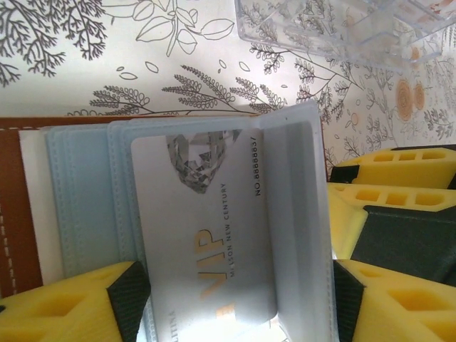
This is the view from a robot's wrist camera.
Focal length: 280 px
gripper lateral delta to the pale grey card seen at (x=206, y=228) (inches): left by 0.4
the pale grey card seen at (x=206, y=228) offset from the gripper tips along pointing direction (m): 0.011
